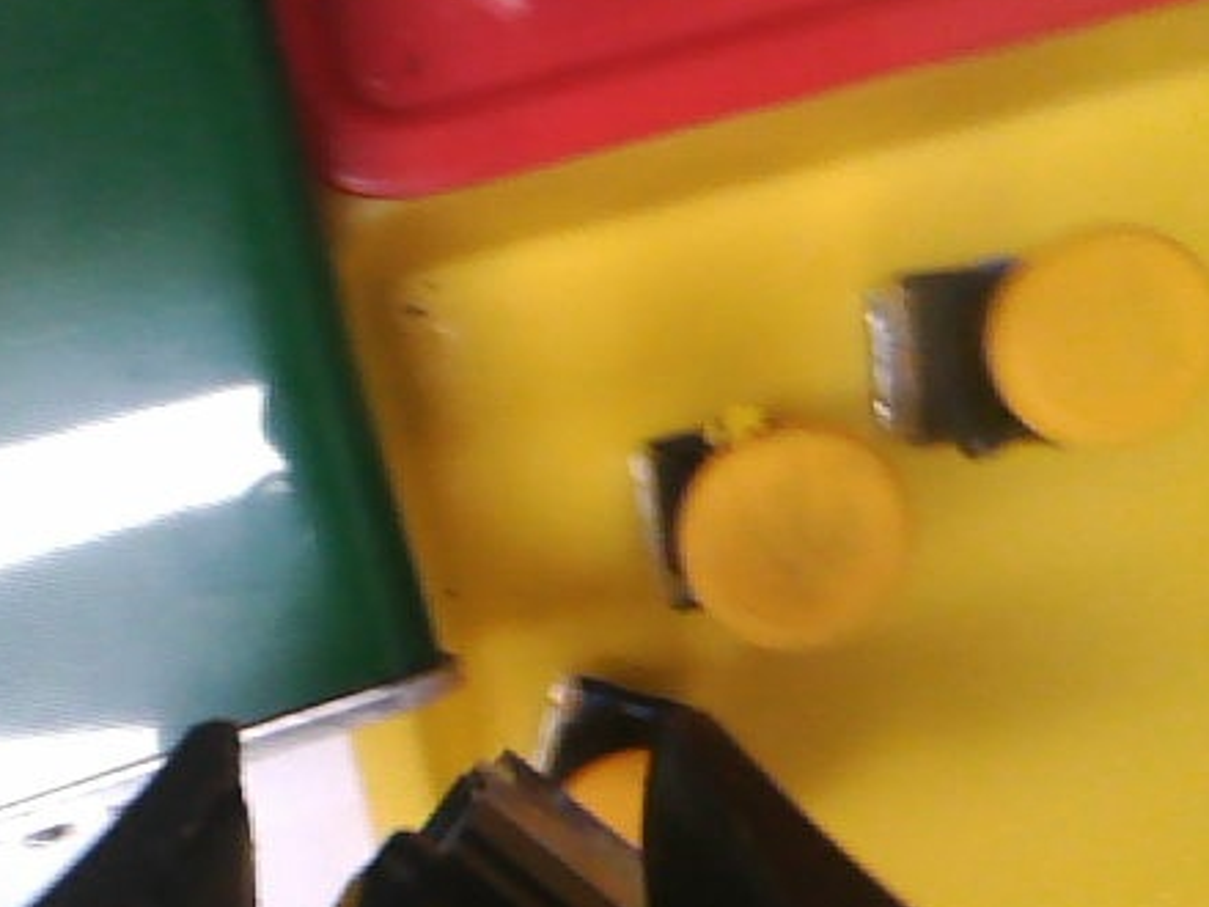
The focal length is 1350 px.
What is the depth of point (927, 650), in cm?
29.7
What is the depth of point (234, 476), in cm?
22.6
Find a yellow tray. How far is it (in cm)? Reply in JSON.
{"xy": [1070, 746], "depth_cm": 29.8}
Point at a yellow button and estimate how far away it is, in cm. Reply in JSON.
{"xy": [1105, 322], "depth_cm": 22.4}
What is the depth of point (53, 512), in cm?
22.5
